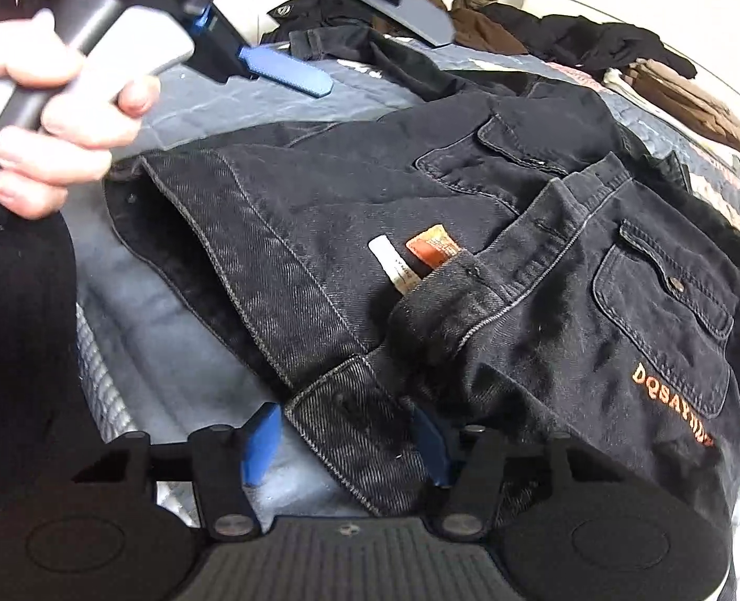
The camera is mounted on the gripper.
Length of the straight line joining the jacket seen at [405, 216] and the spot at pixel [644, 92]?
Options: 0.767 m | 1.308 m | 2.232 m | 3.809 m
1.308 m
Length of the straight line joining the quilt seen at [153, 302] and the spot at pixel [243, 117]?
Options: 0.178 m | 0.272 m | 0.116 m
0.272 m
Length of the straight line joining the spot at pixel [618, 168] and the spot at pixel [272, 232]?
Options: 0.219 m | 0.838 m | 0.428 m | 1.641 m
0.428 m
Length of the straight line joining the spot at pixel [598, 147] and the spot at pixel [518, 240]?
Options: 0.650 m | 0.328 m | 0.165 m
0.328 m
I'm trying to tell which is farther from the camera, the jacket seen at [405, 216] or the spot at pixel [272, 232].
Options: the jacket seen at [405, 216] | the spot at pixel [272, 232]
the jacket seen at [405, 216]
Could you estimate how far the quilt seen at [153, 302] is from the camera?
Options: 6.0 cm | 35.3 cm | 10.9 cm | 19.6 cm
19.6 cm
